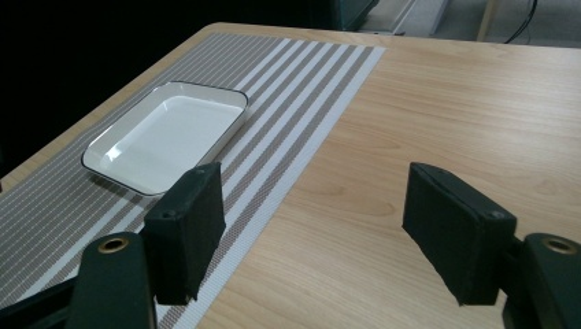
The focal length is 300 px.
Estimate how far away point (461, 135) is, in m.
0.255
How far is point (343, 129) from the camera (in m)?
0.289
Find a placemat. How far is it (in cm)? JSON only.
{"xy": [299, 77], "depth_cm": 36.2}
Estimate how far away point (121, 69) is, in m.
0.561
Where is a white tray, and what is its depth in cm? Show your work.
Location: (167, 137)
Edge pixels: (116, 181), (223, 89)
Apparent size = √((223 − 116)² + (181 − 89)²) = 141 px
Actual size ≈ 15.2 cm
Depth = focal length × actual size / apparent size = 300 × 15.2 / 141 = 32.3 cm
